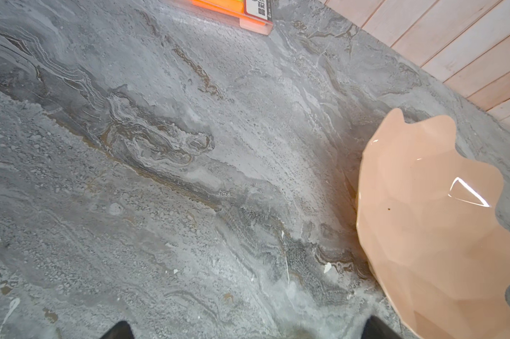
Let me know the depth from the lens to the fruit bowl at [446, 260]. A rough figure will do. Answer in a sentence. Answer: The distance between the lens and the fruit bowl at [446, 260] is 30 cm.
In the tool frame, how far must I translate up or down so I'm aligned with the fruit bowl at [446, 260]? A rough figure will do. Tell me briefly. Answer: It's 12 cm down.
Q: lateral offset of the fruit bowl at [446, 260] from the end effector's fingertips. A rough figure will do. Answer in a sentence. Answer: Measured left/right from the fingertips, the fruit bowl at [446, 260] sits 25 cm right.
